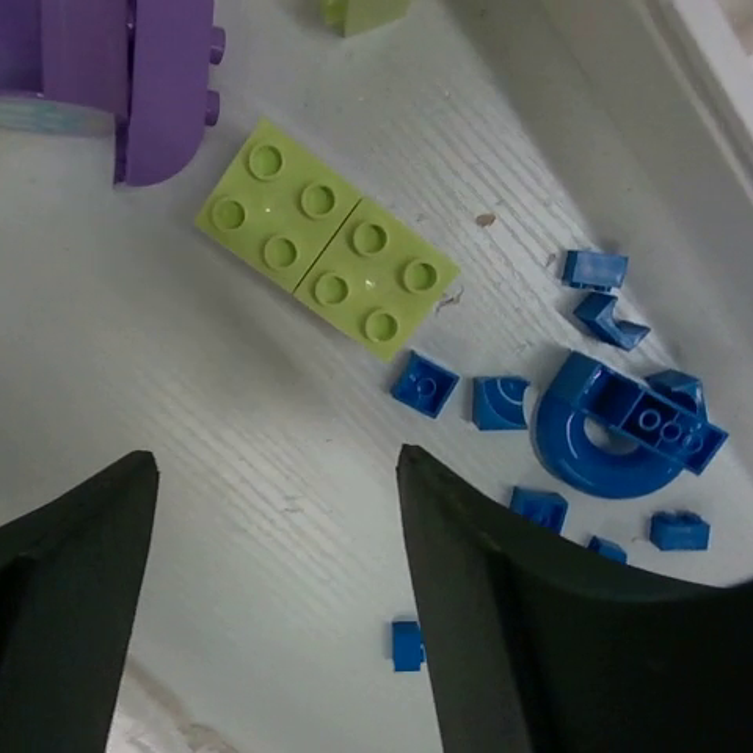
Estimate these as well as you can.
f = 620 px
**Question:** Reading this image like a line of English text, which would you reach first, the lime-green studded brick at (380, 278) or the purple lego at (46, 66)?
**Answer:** the purple lego

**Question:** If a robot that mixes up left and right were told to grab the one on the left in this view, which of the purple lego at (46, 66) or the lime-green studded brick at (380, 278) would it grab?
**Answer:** the lime-green studded brick

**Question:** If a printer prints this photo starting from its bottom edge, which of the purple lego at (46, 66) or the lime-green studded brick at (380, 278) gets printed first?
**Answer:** the lime-green studded brick

